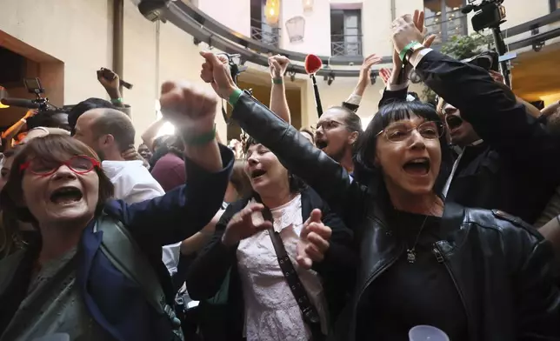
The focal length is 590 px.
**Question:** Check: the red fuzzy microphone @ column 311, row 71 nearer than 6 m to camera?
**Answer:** yes

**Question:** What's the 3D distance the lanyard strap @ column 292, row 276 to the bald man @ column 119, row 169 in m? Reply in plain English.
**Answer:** About 0.70 m apart.

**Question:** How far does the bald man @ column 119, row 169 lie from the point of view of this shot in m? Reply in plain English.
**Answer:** The bald man @ column 119, row 169 sits about 1.96 m away.

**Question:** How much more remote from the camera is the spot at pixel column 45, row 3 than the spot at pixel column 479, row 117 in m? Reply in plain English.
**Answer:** My estimate is 2.10 m.

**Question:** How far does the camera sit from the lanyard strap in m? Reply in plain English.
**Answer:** The lanyard strap sits about 1.71 m away.

